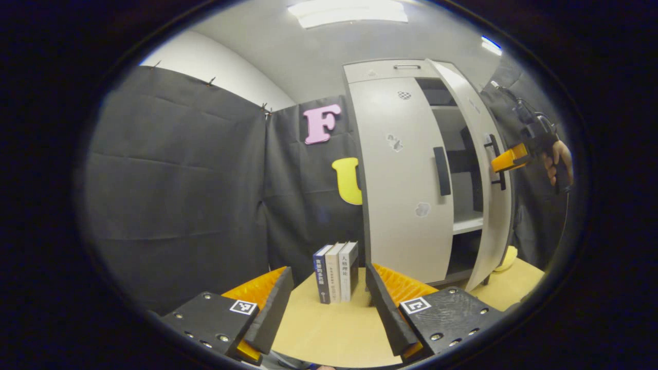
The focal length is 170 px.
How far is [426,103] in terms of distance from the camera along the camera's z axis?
1.295 ft

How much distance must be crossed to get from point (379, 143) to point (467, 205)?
0.59 m

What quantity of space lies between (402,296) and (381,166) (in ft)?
1.35

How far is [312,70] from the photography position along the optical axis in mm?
1765

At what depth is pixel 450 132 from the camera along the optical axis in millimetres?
609

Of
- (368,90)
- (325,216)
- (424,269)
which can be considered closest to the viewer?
(424,269)

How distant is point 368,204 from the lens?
45.7cm

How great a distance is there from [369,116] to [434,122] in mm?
207

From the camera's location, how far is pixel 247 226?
0.91m

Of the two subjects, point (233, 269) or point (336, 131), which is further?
point (336, 131)

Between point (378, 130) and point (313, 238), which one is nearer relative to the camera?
point (378, 130)

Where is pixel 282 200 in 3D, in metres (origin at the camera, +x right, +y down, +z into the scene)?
(-0.316, 0.096, 1.099)

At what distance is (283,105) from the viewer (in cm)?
217.3

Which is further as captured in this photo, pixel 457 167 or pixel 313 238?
pixel 313 238

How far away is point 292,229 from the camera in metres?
1.08

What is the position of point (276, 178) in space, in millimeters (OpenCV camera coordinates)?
(-367, -79, 1116)

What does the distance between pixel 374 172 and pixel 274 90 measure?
93.57 inches

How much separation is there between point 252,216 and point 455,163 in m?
1.21

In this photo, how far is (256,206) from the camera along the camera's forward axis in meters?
1.02

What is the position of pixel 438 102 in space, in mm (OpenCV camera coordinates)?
(547, -485, 572)

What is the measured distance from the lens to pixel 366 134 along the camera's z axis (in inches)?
18.19

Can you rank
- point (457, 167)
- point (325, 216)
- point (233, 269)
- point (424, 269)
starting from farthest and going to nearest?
point (325, 216) > point (233, 269) > point (457, 167) > point (424, 269)

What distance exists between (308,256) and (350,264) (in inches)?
23.68
